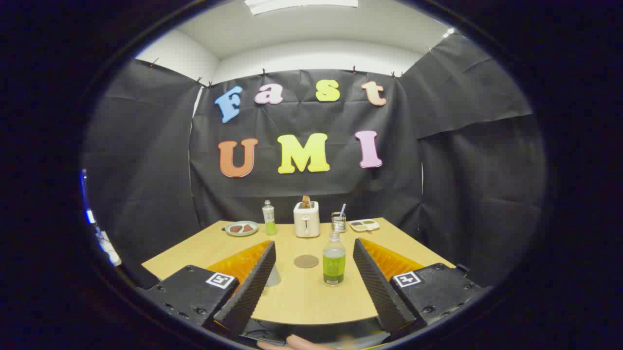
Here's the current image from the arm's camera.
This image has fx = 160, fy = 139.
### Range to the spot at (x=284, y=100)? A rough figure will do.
approx. 104 cm

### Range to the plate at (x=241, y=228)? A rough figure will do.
approx. 78 cm

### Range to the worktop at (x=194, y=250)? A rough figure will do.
approx. 46 cm

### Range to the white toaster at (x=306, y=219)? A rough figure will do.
approx. 72 cm

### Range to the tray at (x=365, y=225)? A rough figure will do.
approx. 79 cm

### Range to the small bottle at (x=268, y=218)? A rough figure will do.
approx. 76 cm

